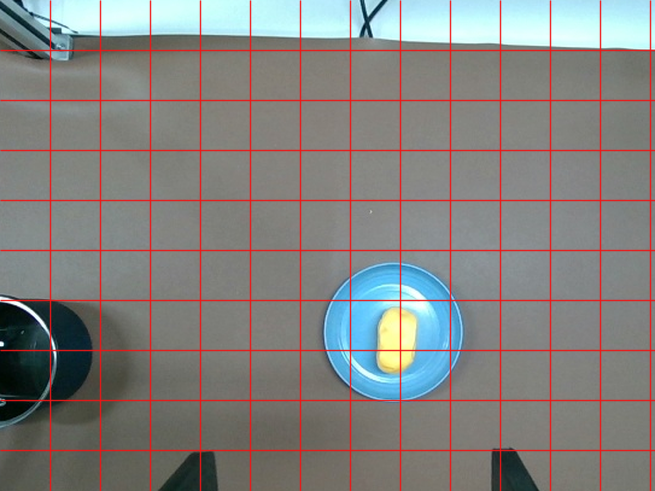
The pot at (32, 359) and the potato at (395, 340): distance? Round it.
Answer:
21 inches
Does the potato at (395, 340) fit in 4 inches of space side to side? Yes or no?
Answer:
yes
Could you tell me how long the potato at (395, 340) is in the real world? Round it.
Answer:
4 inches
